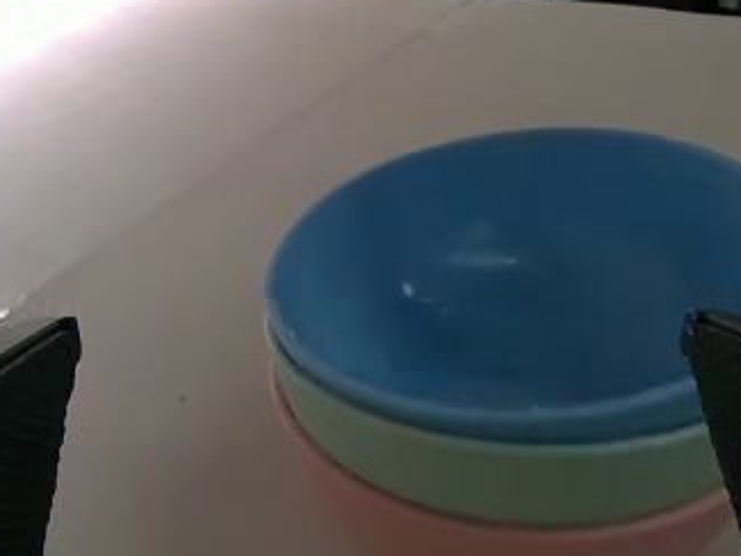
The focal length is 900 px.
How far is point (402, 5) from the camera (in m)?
0.702
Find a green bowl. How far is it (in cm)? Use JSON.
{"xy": [479, 479], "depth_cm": 18.3}
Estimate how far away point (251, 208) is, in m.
0.433
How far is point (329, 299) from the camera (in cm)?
26.4
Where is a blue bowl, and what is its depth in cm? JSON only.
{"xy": [495, 285], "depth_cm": 28.8}
